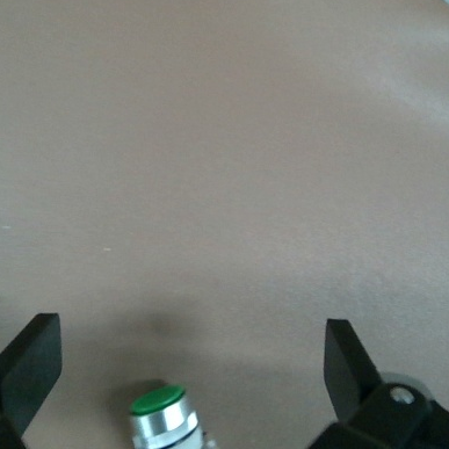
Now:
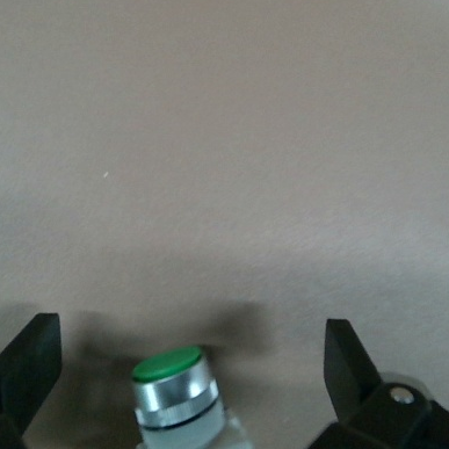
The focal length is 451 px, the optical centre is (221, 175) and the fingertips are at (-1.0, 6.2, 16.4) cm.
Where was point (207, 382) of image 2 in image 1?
[186, 415]
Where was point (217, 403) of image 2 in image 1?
[196, 430]
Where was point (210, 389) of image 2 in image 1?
[190, 419]
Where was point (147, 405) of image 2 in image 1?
[142, 433]
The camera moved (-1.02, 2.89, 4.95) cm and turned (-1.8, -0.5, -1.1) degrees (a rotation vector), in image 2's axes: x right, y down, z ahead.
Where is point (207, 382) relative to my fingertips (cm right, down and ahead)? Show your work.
In image 1: (186, 415)
Lens distortion: small
Without the rotation = (186, 415) rotated by (1.8, 0.5, 1.1) degrees = (186, 396)
Shift in x = 186 - 207 = -21 px
Pixels from centre = 186 - 221 = -35 px
Depth = (focal length * move right - pixels from centre * move ahead) / shift = (451 * (-1.02) - (-35) * 4.95) / (-21) = (-460.02 - (-173.25)) / (-21) = -286.77 / (-21) = 13.7 cm
Right of the camera = (x - centre x) * depth / focal length = (207 - 221) * 13.7 / 451 = -0.4 cm
Down from the camera = (y - centre y) * depth / focal length = (382 - 175) * 13.7 / 451 = 6.3 cm
From the fingertips = (right, down, depth) - fingertips = (-0.4, 6.3, 13.7) - (-1.0, 6.2, 16.4) = (0.6, 0.1, -2.7) cm
Between the fingers? maybe
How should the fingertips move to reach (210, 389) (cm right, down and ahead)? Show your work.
In image 1: (190, 419)
Lens distortion: small
Without the rotation = (190, 419) rotated by (1.8, 0.5, 1.1) degrees = (190, 400)
Shift in x = 190 - 210 = -20 px
Pixels from centre = 190 - 221 = -31 px
Depth = (focal length * move right - pixels from centre * move ahead) / shift = (451 * (-1.02) - (-31) * 4.95) / (-20) = (-460.02 - (-153.45)) / (-20) = -306.57 / (-20) = 15.3 cm
Right of the camera = (x - centre x) * depth / focal length = (210 - 221) * 15.3 / 451 = -0.4 cm
Down from the camera = (y - centre y) * depth / focal length = (389 - 175) * 15.3 / 451 = 7.3 cm
From the fingertips = (right, down, depth) - fingertips = (-0.4, 7.3, 15.3) - (-1.0, 6.2, 16.4) = (0.6, 1.1, -1.1) cm
Between the fingers? yes
